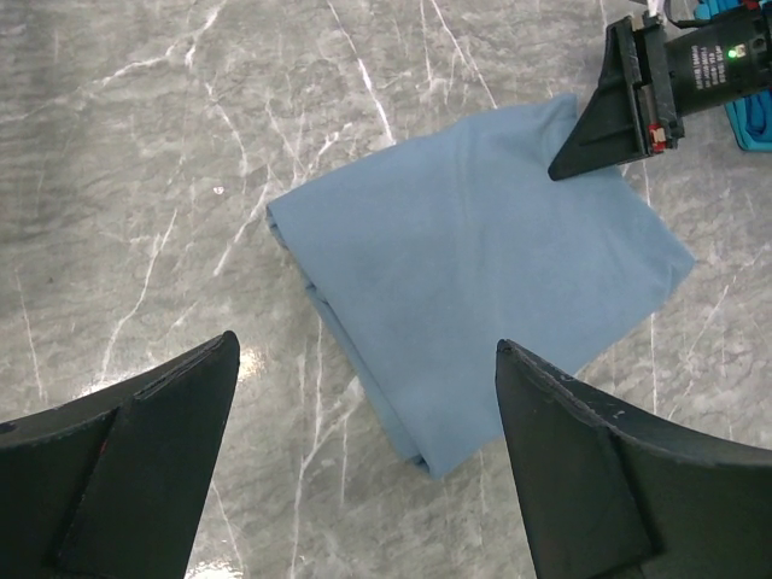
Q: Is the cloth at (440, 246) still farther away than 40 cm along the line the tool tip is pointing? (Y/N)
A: N
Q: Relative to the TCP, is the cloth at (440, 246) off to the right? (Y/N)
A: Y
